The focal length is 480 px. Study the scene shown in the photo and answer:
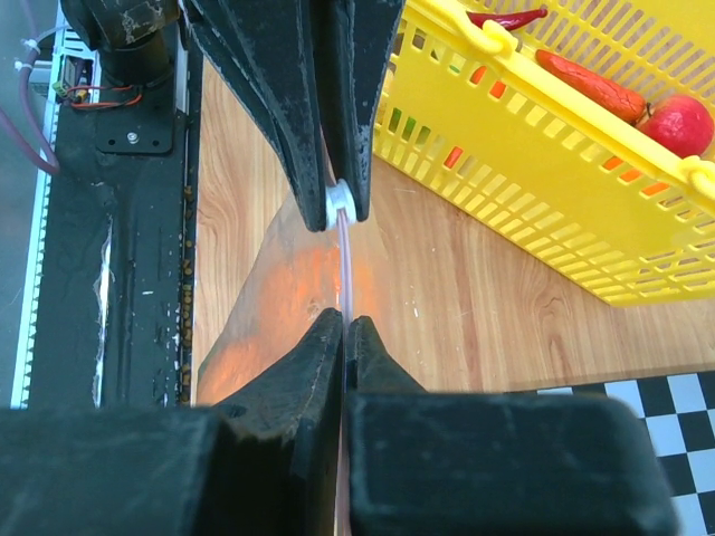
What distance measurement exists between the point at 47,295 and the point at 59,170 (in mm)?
120

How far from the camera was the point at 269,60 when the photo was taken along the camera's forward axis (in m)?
0.113

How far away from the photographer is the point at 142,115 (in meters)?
0.476

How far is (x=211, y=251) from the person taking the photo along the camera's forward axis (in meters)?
0.457

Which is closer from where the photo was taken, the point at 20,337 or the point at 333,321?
the point at 333,321

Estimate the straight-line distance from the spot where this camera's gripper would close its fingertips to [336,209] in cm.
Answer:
3.7

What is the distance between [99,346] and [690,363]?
596 millimetres

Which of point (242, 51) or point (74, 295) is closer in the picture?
point (242, 51)

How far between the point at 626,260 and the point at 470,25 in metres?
0.258

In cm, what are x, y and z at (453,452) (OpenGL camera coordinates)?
(0.6, -1.2, -3.1)

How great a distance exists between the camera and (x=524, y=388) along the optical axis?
1.552ft

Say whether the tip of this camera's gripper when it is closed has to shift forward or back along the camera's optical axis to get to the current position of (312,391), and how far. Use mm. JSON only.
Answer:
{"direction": "back", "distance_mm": 63}

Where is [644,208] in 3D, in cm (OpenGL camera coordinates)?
(20.8, 4.3, -34.1)

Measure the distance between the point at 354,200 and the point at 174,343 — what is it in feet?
1.080

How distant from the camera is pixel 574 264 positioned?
470 millimetres

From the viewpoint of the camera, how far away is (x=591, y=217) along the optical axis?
386 millimetres

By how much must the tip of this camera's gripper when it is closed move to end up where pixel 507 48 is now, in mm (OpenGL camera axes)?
(91, 145, -126)

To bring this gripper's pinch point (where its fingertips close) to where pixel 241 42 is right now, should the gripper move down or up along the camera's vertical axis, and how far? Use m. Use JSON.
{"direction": "up", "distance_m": 0.068}

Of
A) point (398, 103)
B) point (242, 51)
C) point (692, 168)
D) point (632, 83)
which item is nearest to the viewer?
point (242, 51)

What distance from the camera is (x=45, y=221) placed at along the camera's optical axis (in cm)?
43.7

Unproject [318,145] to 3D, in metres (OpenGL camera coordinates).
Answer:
(-0.011, 0.035, -0.136)

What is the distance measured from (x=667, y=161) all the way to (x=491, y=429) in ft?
1.044

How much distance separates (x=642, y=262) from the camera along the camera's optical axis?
402 mm

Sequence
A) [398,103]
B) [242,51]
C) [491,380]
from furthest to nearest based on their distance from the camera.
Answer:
[491,380], [398,103], [242,51]

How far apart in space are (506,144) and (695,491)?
14.50 inches

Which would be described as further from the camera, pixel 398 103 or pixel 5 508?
pixel 398 103

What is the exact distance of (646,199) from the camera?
1.090ft
